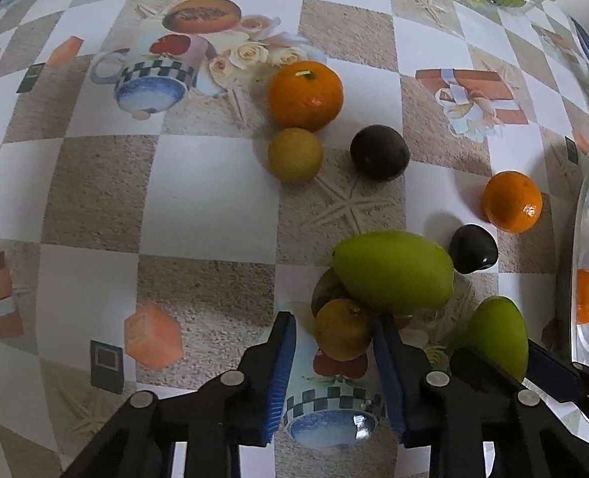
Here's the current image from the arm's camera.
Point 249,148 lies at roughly 148 mm from the camera.
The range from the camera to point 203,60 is 151 mm.
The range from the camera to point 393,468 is 131 mm.
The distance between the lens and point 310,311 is 140 mm.
